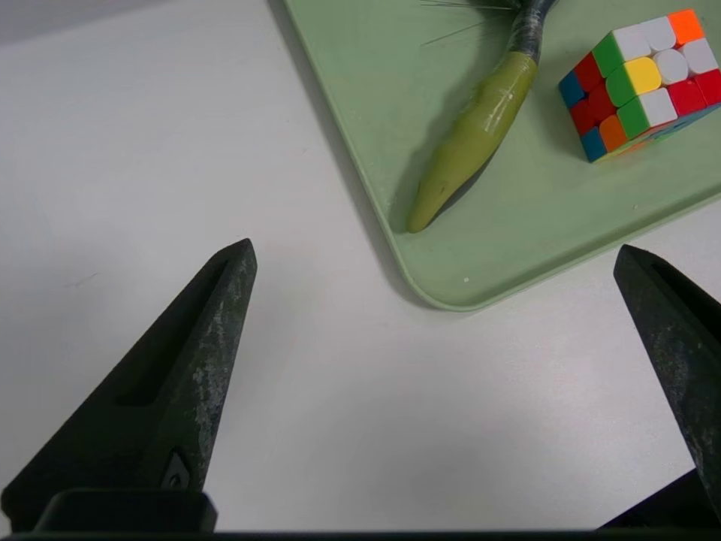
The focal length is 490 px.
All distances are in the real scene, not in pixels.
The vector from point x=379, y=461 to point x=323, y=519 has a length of 4.0 cm.
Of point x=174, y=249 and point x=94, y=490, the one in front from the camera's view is point x=94, y=490.
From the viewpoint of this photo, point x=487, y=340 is 26.9 cm away.
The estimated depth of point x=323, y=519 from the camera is 24.8 cm.
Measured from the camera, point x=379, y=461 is 25.5 cm away.
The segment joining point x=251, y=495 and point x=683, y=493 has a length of 25.7 cm.
